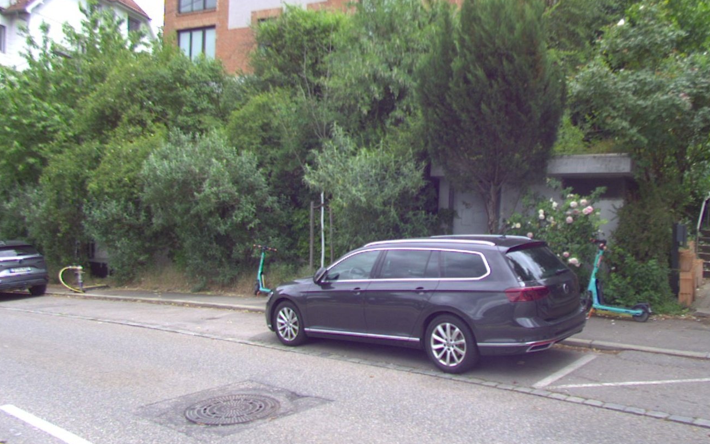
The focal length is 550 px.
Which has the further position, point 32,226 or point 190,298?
point 32,226

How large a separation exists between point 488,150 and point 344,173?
9.27ft

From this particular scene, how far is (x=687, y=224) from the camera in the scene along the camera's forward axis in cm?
878

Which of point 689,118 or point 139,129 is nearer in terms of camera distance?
point 689,118

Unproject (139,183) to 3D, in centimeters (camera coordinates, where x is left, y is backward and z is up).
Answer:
(619, -1635, 108)

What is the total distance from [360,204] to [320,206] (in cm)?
451

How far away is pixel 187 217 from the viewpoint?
1410 centimetres

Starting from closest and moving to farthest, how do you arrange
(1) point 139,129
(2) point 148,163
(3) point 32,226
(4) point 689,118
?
(4) point 689,118 → (2) point 148,163 → (1) point 139,129 → (3) point 32,226

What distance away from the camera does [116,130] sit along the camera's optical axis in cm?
1898

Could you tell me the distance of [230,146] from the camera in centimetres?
1516

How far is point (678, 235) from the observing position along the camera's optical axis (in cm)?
965

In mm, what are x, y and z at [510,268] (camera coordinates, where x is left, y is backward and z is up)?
(-1632, -5637, -475)

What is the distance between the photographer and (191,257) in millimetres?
15396

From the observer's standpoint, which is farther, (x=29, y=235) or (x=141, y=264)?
(x=29, y=235)

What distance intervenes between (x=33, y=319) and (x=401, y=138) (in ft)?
28.6

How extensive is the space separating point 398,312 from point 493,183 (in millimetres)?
4059

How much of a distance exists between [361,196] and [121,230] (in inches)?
403

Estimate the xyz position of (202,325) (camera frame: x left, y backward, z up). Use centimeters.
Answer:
(274, -1007, -182)

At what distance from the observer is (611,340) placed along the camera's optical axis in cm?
663

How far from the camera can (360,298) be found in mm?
6789

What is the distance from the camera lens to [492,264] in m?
5.67

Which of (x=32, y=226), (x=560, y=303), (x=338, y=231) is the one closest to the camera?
(x=560, y=303)

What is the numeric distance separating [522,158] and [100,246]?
17070 mm
